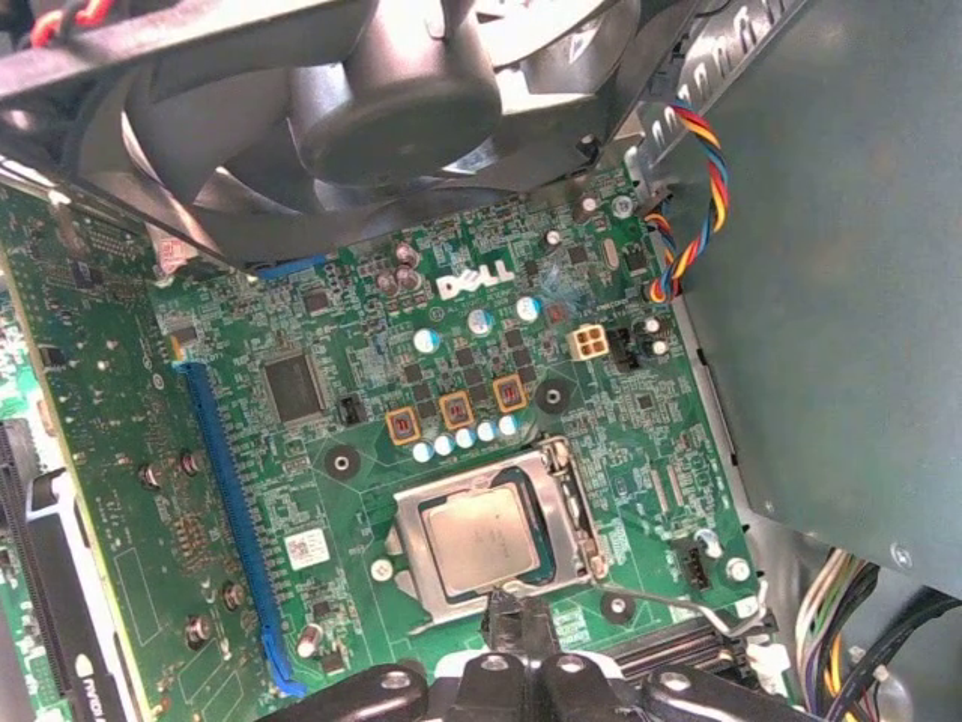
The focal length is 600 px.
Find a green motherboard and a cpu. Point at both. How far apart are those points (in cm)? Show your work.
Green motherboard: at (496, 378), depth ≈ 20.3 cm
Cpu: at (477, 536), depth ≈ 19.6 cm
Gap in the image plane ≈ 5.2 cm
Depth gap = 20.3 − 19.6 = 0.7 cm
Distance = √(gap in the image plane² + depth gap²) = √(5.2² + 0.7²) = 5.2 cm
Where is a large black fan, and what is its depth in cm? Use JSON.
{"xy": [375, 107], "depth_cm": 9.2}
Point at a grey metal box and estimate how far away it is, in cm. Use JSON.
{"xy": [842, 300], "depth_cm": 13.6}
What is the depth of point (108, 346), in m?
0.153
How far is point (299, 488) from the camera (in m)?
0.201
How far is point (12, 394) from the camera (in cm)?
19.7
